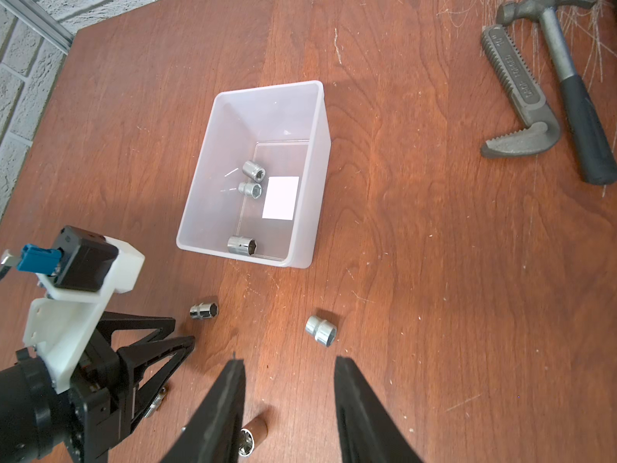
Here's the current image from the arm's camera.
> What's the camera's distance to the surface at (493,239), in meters? No need to be exact. Return JSON.
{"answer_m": 0.21}
> Tell me the distance between the camera and the surface at (308,447). (Unit: meters) No need to be exact. Return JSON.
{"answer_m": 0.21}
> How far back from the lens is the surface at (35,235), in meters? No need to be exact. Return JSON.
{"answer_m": 0.42}
> I want to know how far the surface at (375,244) is from the camera. (Unit: meters) No need to be exact. Return JSON.
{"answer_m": 0.24}
> how far the surface at (493,239) from the surface at (308,447)
(Unit: meters) No need to be exact. Return JSON.
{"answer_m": 0.21}
> Which of the surface at (193,124) and the surface at (25,36) is at the greater distance from the camera? Return JSON.
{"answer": "surface at (25,36)"}
